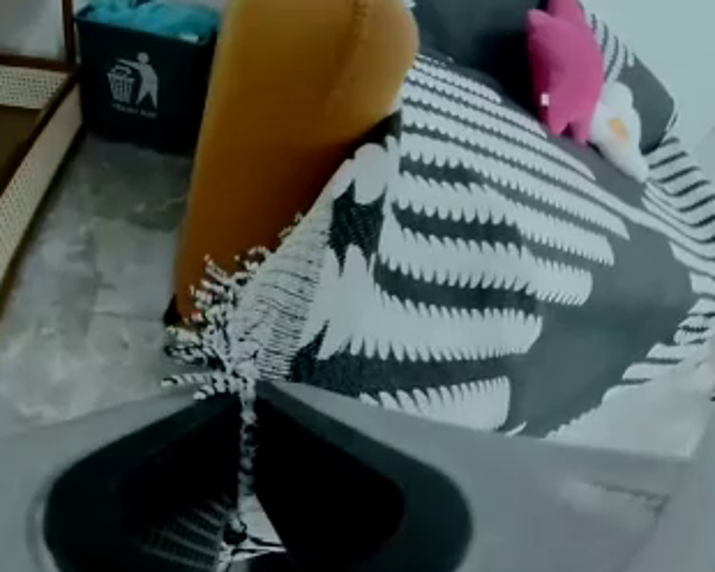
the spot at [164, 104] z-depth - 55.5cm
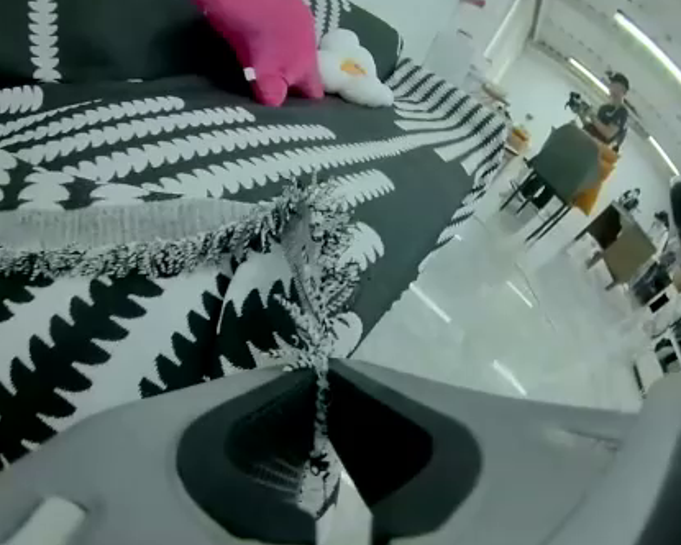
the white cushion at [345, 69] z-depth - 57.3cm
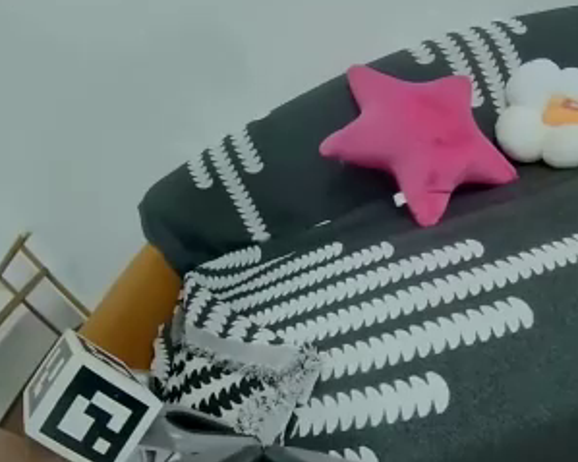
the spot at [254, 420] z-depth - 31.3cm
